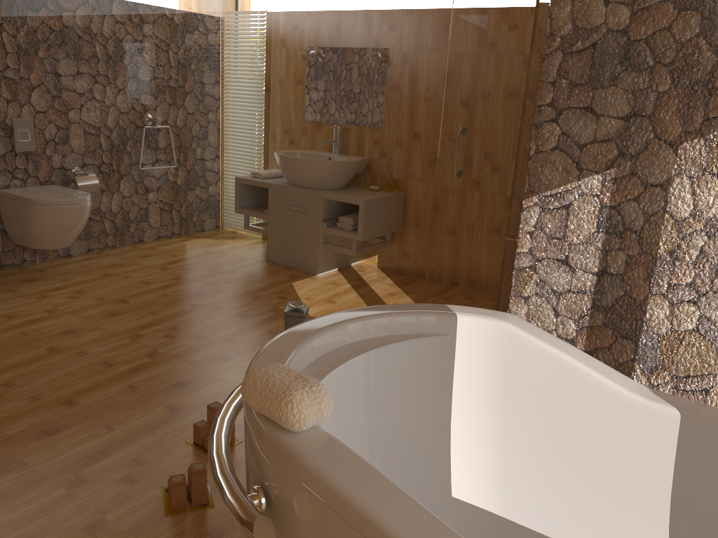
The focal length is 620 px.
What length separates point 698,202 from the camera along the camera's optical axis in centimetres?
218

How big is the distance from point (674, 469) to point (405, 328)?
0.68 m

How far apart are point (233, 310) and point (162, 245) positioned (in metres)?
1.54

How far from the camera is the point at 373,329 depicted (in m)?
1.54

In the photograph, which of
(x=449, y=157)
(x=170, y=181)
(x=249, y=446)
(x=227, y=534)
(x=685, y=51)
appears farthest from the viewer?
(x=170, y=181)

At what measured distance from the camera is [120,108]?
434cm

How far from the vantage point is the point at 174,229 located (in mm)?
4949

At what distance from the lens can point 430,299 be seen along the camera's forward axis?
3.46m

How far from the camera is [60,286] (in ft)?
12.1

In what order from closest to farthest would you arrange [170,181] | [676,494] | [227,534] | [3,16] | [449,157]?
[676,494], [227,534], [449,157], [3,16], [170,181]

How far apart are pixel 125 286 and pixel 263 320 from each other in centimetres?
99

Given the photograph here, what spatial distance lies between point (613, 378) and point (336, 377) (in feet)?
2.14

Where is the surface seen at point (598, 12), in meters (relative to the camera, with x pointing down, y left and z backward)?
(-0.92, -0.86, -2.24)

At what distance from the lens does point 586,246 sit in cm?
242

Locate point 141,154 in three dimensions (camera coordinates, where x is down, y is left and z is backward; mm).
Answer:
(-816, 1549, -4424)

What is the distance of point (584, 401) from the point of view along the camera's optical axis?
1478 millimetres

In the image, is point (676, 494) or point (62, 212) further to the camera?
point (62, 212)

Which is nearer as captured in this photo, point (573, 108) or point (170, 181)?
point (573, 108)

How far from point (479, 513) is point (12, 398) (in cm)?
183

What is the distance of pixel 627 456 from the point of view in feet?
4.73

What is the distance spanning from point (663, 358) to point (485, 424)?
43.0 inches

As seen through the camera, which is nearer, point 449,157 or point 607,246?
point 607,246

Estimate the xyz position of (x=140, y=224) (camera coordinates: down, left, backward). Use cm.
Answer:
(-33, 164, -468)
